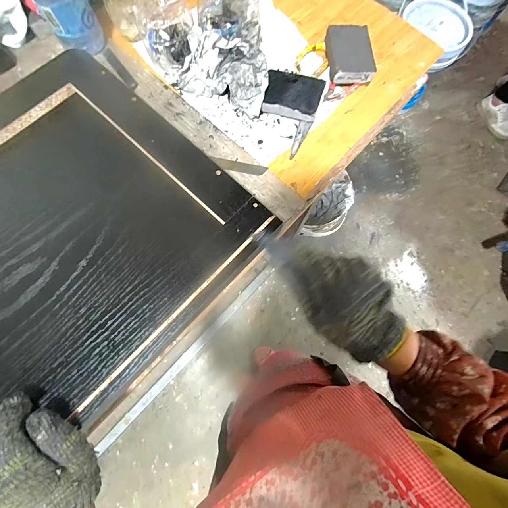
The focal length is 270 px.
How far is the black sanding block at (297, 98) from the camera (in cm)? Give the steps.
Edges: (265, 91), (320, 103)
True span ~ 9.1 cm
Span in pixels = sqrt((320 - 265)**2 + (103 - 91)**2) = 56 px
Depth = focal length * true span / span in pixels = 270 * 9.1 / 56 = 43.9 cm
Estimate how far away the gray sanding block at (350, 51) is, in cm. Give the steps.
Edges: (350, 24), (350, 85)
True span ~ 10.3 cm
Span in pixels = 85 - 24 = 61 px
Depth = focal length * true span / span in pixels = 270 * 10.3 / 61 = 45.6 cm
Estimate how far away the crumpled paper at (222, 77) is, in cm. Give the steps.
Edges: (184, 59), (268, 85)
True span ~ 13.9 cm
Span in pixels = sqrt((268 - 184)**2 + (85 - 59)**2) = 88 px
Depth = focal length * true span / span in pixels = 270 * 13.9 / 88 = 42.6 cm
